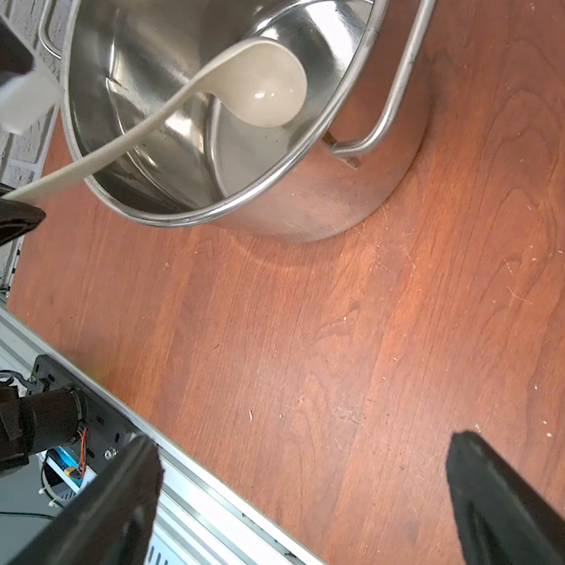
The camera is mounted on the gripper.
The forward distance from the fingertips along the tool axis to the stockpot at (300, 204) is 177 mm.
